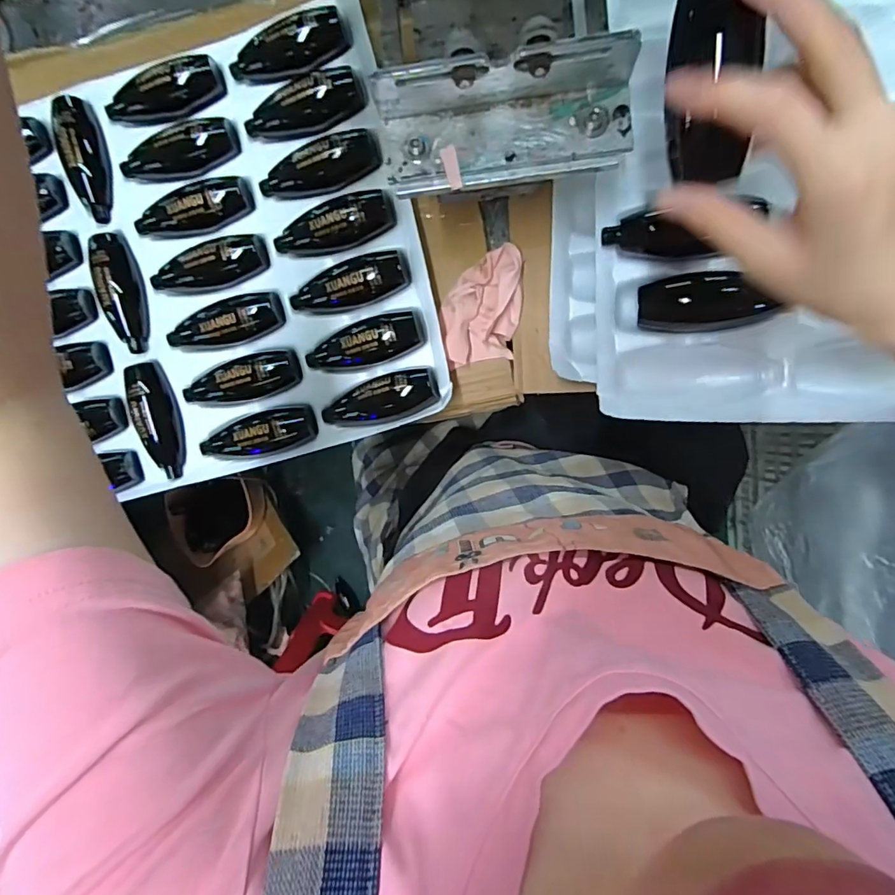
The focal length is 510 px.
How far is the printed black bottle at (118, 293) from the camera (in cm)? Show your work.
Endpoints: (104, 232), (138, 354)
Physical size ≈ 11.0 cm
Apparent size = √((138 − 104)² + (354 − 232)²) = 127 px
Depth = focal length × physical size / apparent size = 510 × 11.0 / 127 = 44.2 cm
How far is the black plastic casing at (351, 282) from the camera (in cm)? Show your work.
Endpoints: (291, 306), (408, 265)
Physical size ≈ 10.4 cm
Apparent size = √((408 − 291)² + (306 − 265)²) = 124 px
Depth = focal length × physical size / apparent size = 510 × 10.4 / 124 = 42.8 cm
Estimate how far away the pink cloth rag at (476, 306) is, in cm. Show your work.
Endpoints: (488, 251), (485, 361)
Physical size ≈ 9.2 cm
Apparent size = √((488 − 485)² + (361 − 251)²) = 110 px
Depth = focal length × physical size / apparent size = 510 × 9.2 / 110 = 42.7 cm
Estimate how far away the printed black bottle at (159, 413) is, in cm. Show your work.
Endpoints: (138, 363), (177, 479)
Physical size ≈ 10.8 cm
Apparent size = √((177 − 138)² + (479 − 363)²) = 122 px
Depth = focal length × physical size / apparent size = 510 × 10.8 / 122 = 45.1 cm
